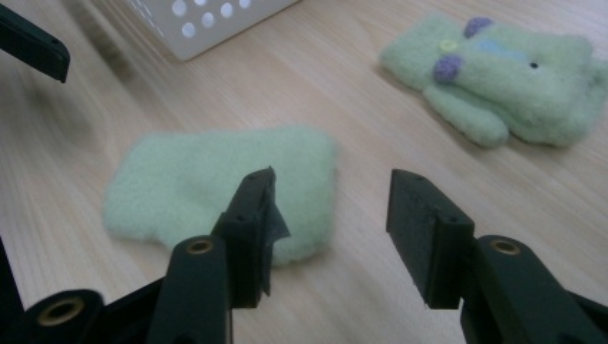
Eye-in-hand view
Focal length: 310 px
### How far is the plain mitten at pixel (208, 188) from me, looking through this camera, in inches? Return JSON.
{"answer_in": 5.7}

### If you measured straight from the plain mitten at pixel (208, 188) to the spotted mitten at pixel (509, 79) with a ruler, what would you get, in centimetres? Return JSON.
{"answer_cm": 16.4}

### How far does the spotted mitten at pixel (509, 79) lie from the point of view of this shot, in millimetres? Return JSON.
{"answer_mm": 163}

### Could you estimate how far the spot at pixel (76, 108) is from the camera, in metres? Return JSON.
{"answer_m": 0.209}

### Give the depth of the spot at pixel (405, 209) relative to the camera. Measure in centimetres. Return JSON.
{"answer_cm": 8.8}

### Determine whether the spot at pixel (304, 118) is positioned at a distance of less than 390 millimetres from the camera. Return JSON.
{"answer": true}

